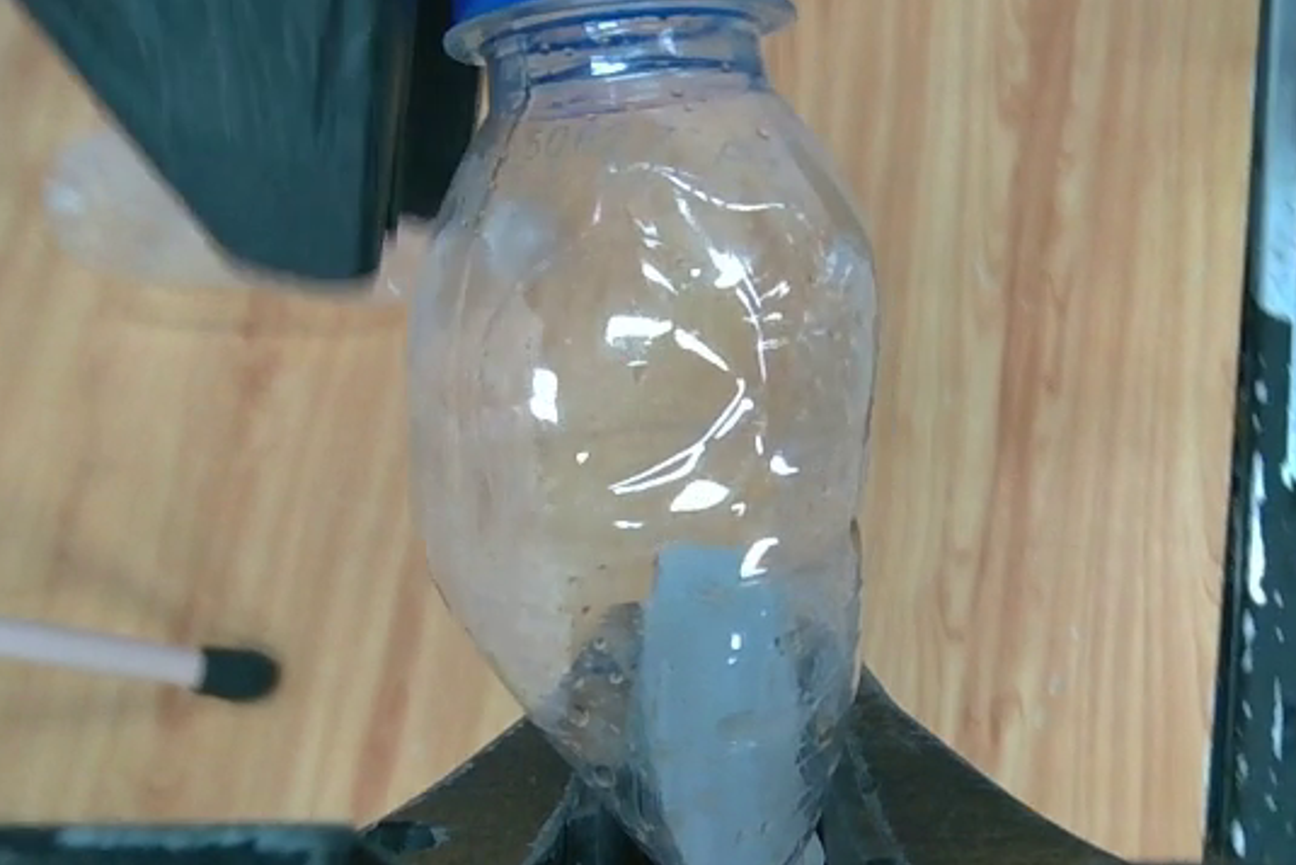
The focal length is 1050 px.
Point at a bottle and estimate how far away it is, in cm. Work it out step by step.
Location: (643, 308)
Edges: (413, 439), (866, 439)
Size in the image = 866 − 413 = 453 px
True size ≈ 3.8 cm
Distance from the camera = focal length × true size / size in the image = 1050 × 3.8 / 453 = 8.8 cm
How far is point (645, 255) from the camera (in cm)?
8.1
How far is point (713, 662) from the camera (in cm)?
8.0
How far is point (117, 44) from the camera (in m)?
0.078
